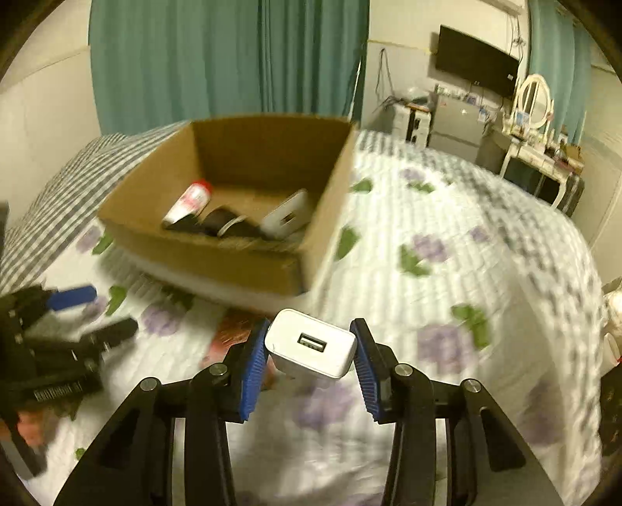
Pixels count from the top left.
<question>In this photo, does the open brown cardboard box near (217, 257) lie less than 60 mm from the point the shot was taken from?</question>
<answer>No.</answer>
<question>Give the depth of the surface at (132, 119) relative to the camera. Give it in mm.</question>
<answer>809 mm.</answer>
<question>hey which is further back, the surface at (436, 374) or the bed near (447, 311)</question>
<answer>The bed near (447, 311).</answer>
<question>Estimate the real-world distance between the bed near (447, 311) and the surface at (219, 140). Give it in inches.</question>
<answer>13.2 in.</answer>
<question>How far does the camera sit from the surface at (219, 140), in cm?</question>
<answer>29.0 cm.</answer>
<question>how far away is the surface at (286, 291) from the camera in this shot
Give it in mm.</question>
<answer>165 mm.</answer>
